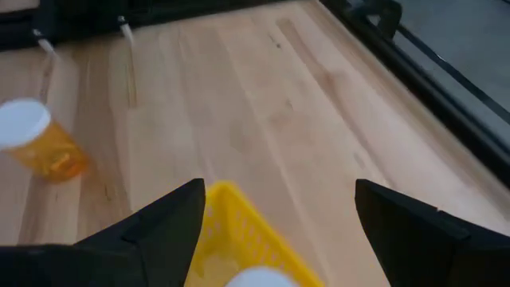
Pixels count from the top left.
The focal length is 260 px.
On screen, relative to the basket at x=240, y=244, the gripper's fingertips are higher.
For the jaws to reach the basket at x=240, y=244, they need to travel 2.5 cm left, 8.3 cm down and 6.0 cm forward.
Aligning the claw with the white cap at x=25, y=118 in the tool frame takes 19.0 cm left and 0.6 cm up.
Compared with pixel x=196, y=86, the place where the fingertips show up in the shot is lower.
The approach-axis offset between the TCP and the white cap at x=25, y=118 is 9.4 cm.
